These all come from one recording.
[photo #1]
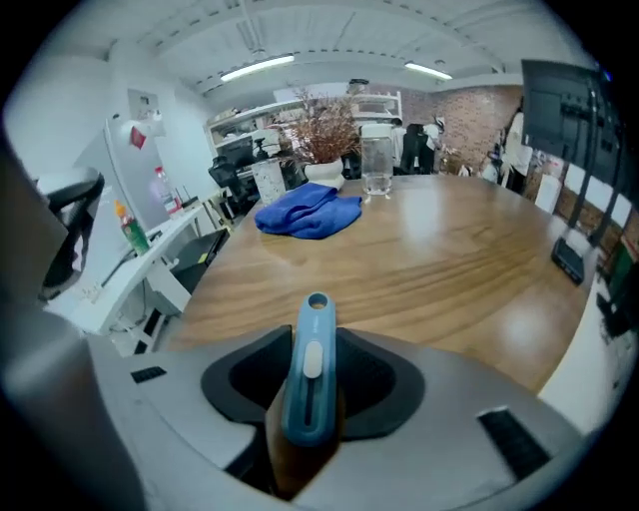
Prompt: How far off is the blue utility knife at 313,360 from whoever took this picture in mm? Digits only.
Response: 94

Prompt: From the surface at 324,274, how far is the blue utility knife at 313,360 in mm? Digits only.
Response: 92

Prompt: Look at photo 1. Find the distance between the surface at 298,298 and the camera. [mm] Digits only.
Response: 148

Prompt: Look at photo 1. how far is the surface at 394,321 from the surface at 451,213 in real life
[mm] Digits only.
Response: 265

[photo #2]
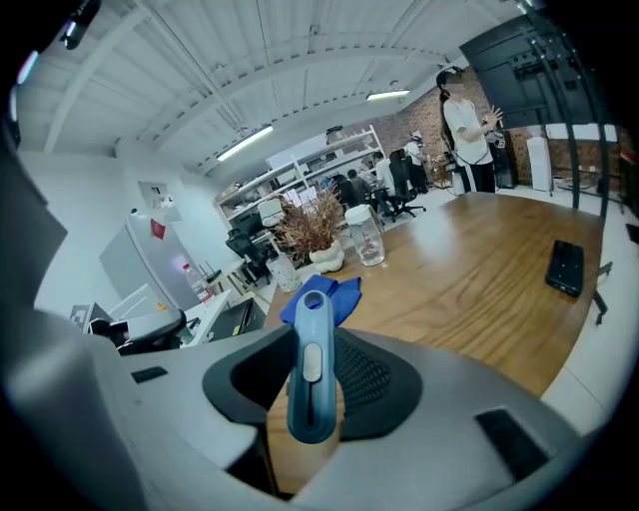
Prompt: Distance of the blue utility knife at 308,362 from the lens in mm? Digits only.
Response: 95

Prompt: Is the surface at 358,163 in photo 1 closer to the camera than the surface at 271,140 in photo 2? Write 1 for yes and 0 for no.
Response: 1

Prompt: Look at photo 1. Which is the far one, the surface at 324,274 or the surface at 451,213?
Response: surface at 451,213

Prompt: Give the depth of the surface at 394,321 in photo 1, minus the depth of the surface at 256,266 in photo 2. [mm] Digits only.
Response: -2413

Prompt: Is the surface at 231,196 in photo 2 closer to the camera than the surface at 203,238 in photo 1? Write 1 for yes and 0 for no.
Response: 0

